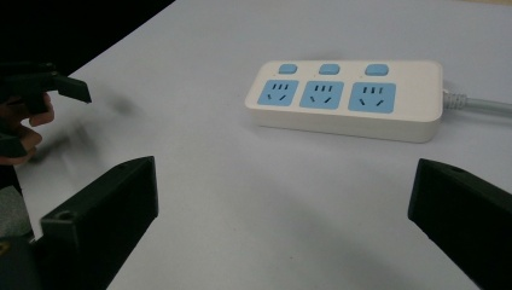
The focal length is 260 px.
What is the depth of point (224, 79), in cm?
34.1
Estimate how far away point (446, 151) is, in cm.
20.2
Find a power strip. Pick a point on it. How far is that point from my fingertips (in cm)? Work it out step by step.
Where the fingertips would meet: at (276, 160), depth ≈ 11.2 cm
Power strip: at (370, 99), depth ≈ 21.7 cm
Ahead = object depth − fingertip depth = 21.7 − 11.2 = 10.5 cm
Right of the fingertips ≈ 8.6 cm
Down from the fingertips ≈ -4.4 cm
Straight-line distance = √(ahead² + right² + down²) = √(10.5² + 8.6² + (-4.4)²) = 14.3 cm
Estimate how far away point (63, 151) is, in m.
0.355
